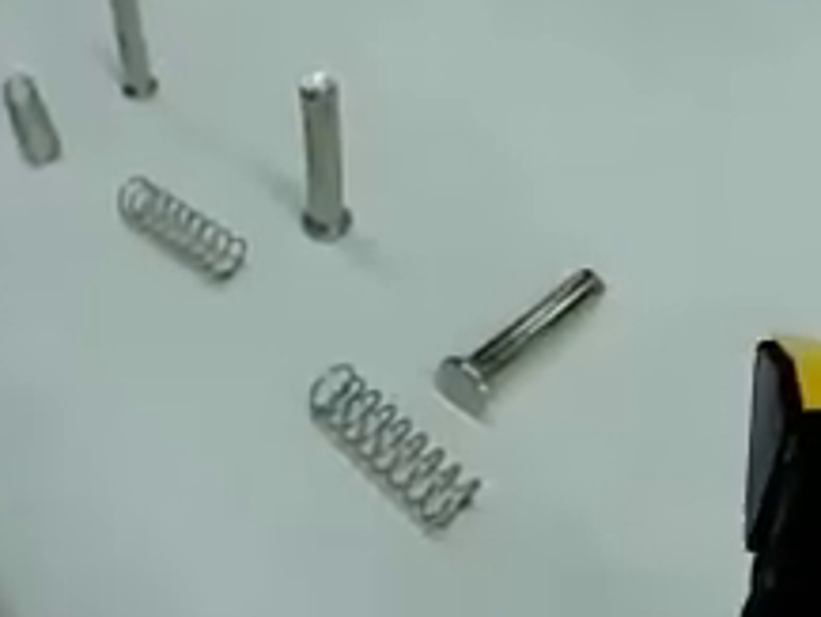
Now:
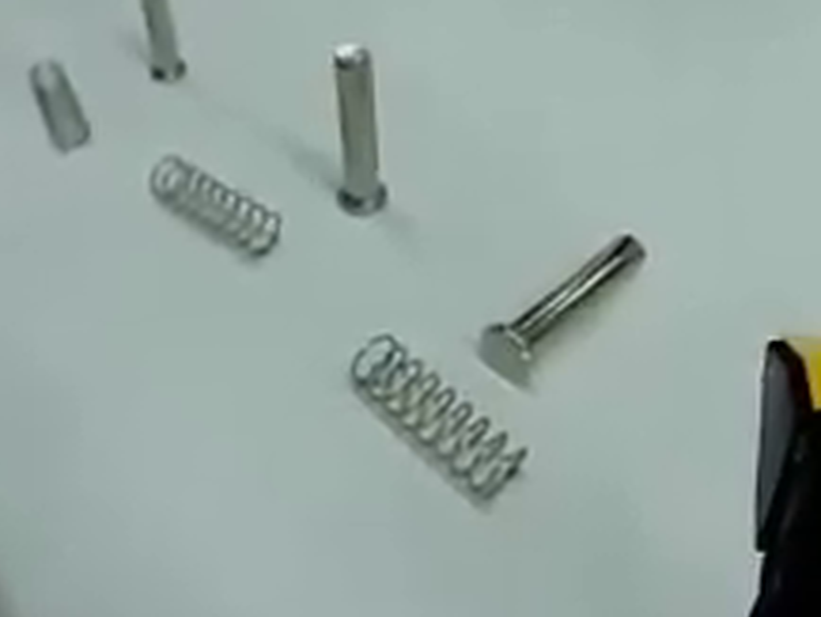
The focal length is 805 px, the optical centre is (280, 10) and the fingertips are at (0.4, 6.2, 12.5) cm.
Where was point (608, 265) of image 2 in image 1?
[569, 296]
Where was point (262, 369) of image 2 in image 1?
[229, 393]
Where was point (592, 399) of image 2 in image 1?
[549, 431]
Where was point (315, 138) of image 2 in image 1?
[283, 162]
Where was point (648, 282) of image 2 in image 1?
[608, 313]
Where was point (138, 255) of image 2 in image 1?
[106, 274]
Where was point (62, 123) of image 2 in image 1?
[33, 137]
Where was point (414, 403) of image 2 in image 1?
[371, 432]
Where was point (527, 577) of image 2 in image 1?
[488, 604]
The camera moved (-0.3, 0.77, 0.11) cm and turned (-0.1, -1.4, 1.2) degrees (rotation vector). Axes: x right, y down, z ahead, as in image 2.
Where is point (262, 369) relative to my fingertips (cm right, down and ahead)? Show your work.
Same point in image 1: (229, 393)
Lens distortion: too large to triangulate
Estimated depth: about 20.2 cm
Right of the camera: about -0.5 cm
Down from the camera: about 9.7 cm
From the fingertips = (right, down, depth) - fingertips = (-0.5, 9.7, 20.2) - (0.4, 6.2, 12.5) = (-0.9, 3.5, 7.7) cm
Between the fingers? no
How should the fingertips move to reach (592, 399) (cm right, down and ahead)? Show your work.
Same point in image 1: (549, 431)
Lens distortion: too large to triangulate
Estimated depth: about 17.7 cm
Right of the camera: about 7.9 cm
Down from the camera: about 9.9 cm
From the fingertips = (right, down, depth) - fingertips = (7.9, 9.9, 17.7) - (0.4, 6.2, 12.5) = (7.5, 3.7, 5.2) cm
Between the fingers? no
